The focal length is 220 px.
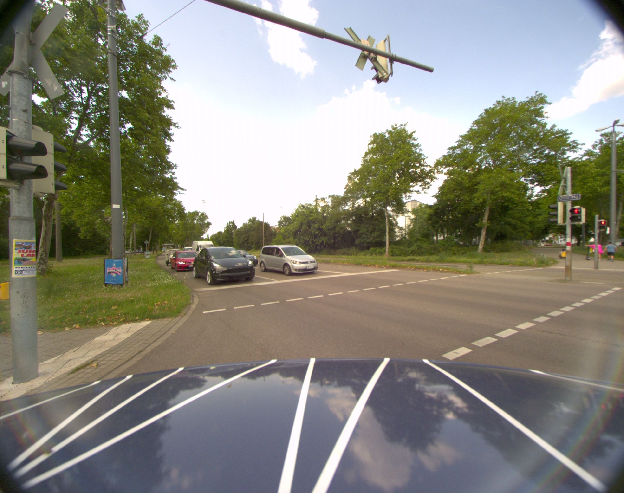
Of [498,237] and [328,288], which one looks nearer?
[328,288]

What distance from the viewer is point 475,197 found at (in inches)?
814

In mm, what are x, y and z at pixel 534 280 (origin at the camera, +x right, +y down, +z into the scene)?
(9449, 1325, 9343)

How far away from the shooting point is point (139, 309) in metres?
5.67

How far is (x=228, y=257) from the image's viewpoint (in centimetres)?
1116

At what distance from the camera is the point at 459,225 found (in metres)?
26.6

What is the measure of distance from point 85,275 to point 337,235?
26.2m

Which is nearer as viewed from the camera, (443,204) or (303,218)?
(443,204)

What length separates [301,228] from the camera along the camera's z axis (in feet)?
121

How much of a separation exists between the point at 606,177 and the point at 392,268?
26537 mm

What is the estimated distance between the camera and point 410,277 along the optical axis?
10431mm

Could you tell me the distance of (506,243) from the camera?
28897 millimetres

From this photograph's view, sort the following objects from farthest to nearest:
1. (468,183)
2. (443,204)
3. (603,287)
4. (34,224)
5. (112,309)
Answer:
1. (34,224)
2. (443,204)
3. (468,183)
4. (603,287)
5. (112,309)

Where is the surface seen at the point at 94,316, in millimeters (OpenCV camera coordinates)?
(-5226, 1608, 5232)

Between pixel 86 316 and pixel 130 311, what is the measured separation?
819 millimetres

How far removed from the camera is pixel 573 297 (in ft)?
20.9

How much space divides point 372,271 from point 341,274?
2.40 meters

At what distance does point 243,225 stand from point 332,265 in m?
58.5

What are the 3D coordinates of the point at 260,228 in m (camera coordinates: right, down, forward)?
(-15.18, -5.93, 63.51)

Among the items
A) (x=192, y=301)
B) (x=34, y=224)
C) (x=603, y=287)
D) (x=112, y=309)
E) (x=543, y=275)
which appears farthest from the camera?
(x=34, y=224)

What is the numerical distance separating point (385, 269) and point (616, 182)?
91.3 feet

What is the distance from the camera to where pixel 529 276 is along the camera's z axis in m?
10.6

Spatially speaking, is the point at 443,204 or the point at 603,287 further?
the point at 443,204
